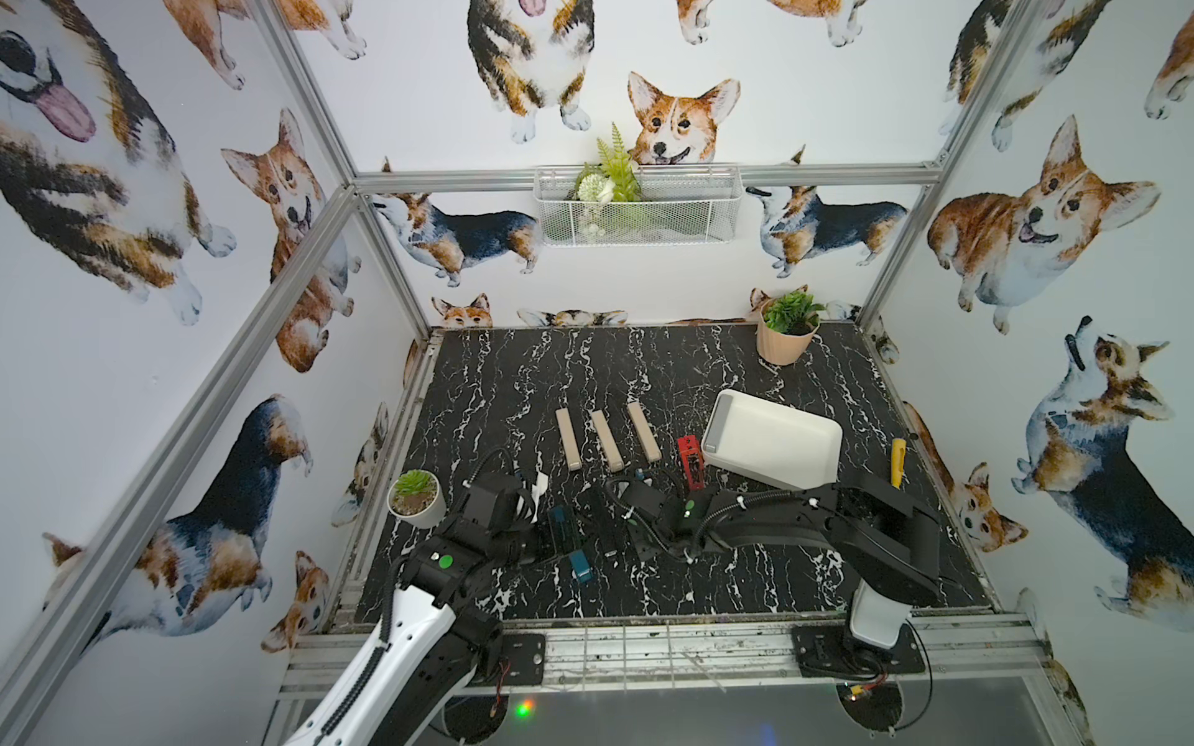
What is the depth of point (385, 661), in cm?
46.5
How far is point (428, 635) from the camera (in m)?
0.49
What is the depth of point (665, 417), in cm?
105.9
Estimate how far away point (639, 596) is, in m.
0.82
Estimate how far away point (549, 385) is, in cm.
112.3
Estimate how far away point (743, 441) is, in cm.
102.9
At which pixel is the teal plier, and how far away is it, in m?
(582, 569), 0.824 m
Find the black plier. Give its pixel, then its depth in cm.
(609, 539), 88.0 cm
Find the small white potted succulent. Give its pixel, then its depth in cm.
(416, 498), 84.8 cm
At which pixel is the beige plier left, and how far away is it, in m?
(571, 444), 0.983 m
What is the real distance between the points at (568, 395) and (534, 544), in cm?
47.8
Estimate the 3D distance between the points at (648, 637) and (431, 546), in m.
0.43
